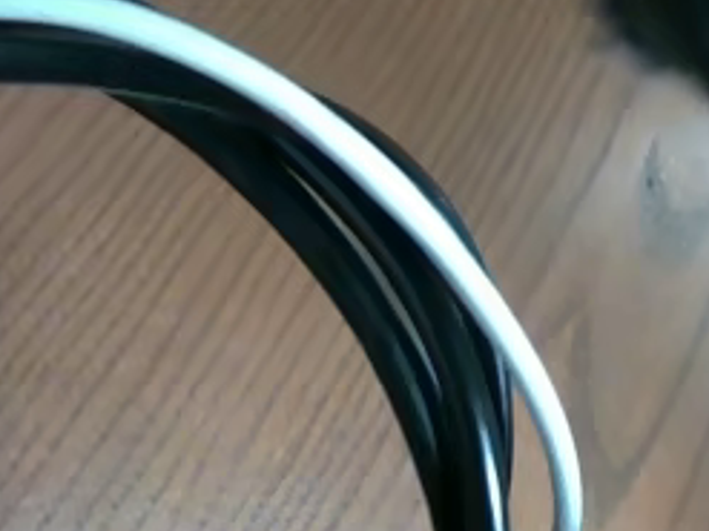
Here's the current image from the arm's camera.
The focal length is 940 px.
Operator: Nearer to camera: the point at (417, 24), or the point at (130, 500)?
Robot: point at (130, 500)
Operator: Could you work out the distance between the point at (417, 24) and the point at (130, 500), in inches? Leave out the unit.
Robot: 5.8
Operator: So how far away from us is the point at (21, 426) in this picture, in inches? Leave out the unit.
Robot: 7.4
